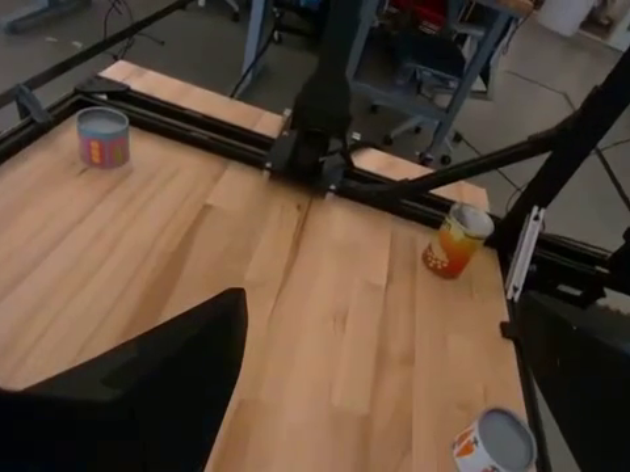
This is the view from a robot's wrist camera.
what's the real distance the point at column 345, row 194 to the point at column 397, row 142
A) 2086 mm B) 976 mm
A) 2086 mm
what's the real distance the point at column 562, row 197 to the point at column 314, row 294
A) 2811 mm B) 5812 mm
A) 2811 mm
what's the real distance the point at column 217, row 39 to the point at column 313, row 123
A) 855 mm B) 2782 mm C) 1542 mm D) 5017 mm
B) 2782 mm
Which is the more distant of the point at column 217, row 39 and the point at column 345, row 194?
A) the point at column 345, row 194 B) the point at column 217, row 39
B) the point at column 217, row 39
